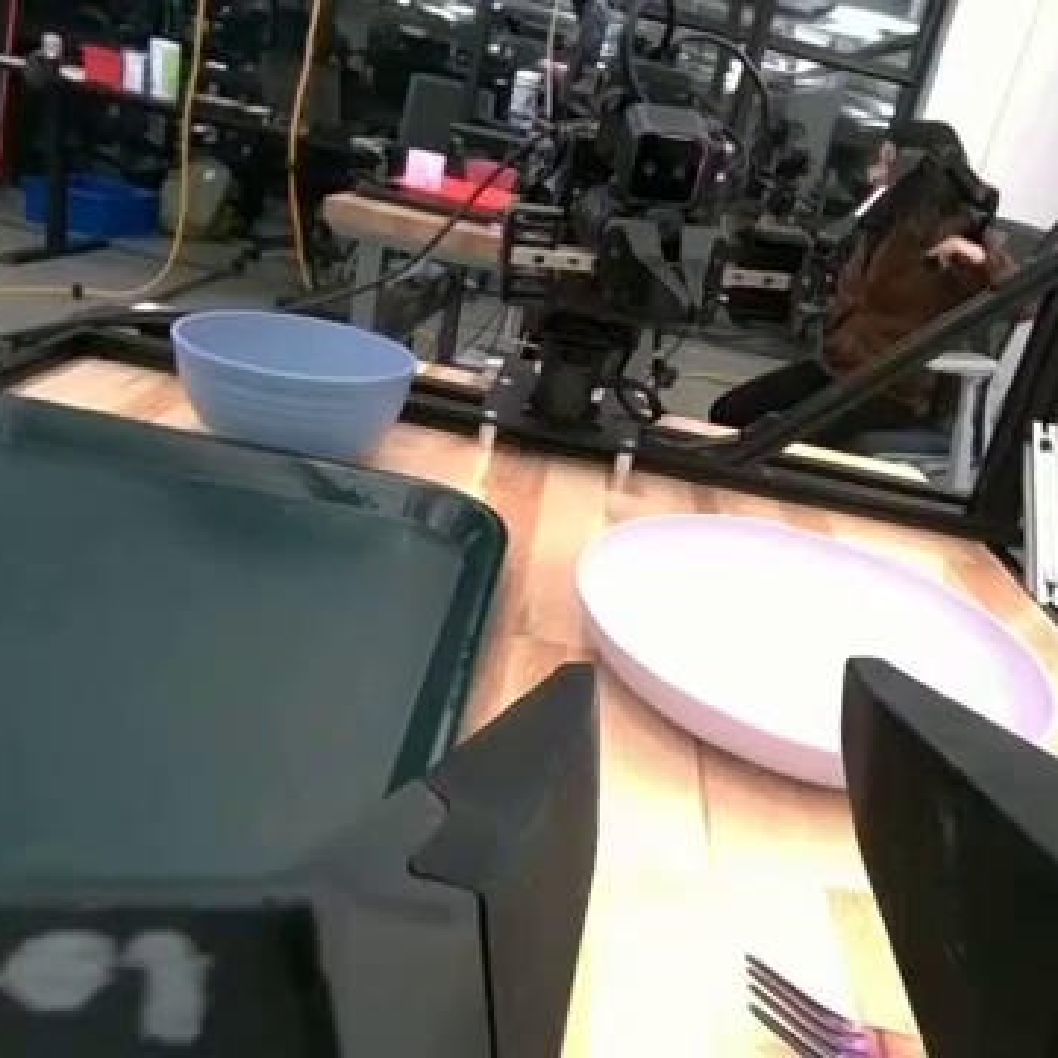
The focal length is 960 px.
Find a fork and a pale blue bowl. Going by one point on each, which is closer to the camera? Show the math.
Fork: pixel (786, 1000), depth ≈ 30.4 cm
Pale blue bowl: pixel (295, 380), depth ≈ 54.9 cm
Comparison: 30.4 < 54.9
Answer: fork
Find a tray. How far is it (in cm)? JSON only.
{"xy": [92, 636], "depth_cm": 39.3}
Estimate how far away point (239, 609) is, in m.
0.438
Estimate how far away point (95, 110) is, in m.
4.326
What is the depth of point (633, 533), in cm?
57.0
